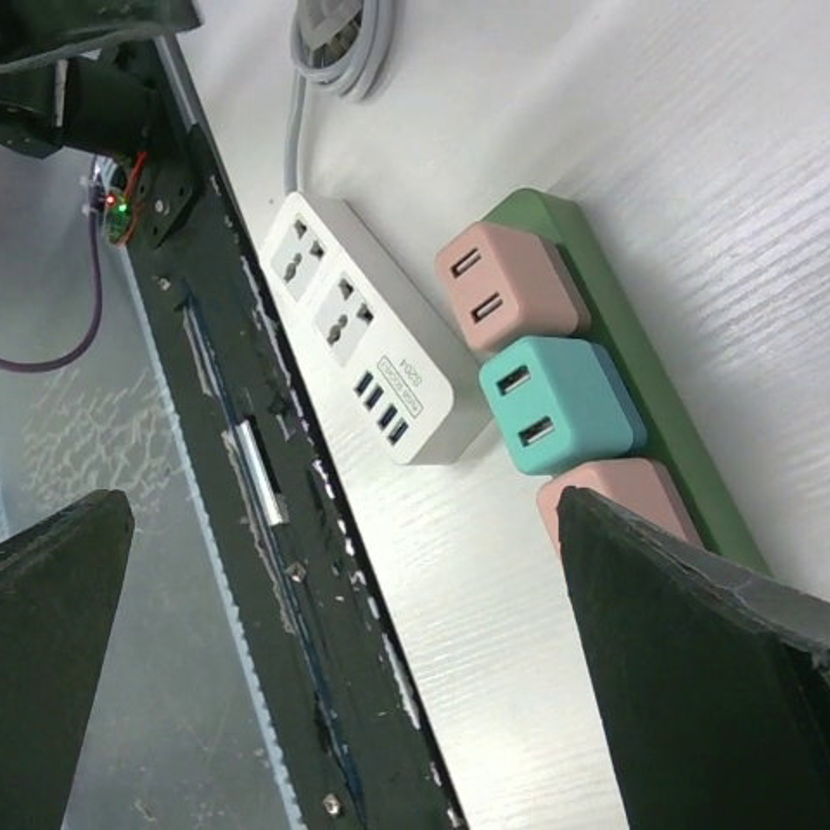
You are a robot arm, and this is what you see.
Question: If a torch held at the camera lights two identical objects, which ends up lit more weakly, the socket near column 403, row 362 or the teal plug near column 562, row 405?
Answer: The socket.

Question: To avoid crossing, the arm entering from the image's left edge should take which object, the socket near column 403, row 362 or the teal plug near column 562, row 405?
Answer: The socket.

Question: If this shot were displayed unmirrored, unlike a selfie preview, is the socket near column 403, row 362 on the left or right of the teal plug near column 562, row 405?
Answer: Left.

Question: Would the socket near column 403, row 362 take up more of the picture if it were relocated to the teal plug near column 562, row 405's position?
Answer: Yes.

